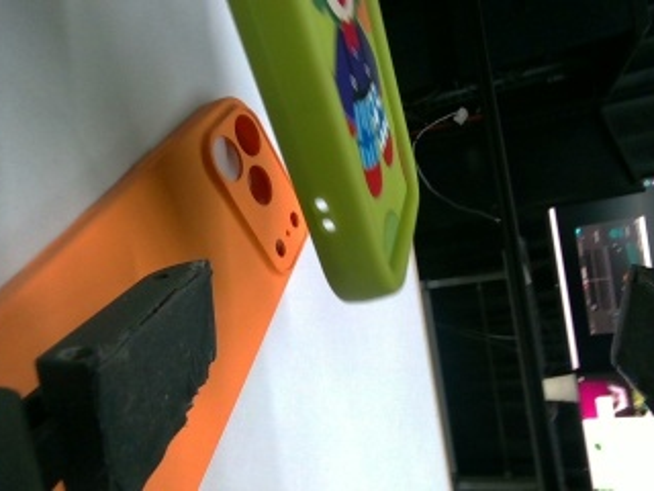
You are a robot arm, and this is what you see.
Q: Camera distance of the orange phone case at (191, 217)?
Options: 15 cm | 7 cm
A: 15 cm
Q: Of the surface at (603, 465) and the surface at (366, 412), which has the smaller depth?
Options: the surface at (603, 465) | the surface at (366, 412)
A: the surface at (366, 412)
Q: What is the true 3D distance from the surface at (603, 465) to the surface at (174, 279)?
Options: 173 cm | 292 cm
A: 173 cm
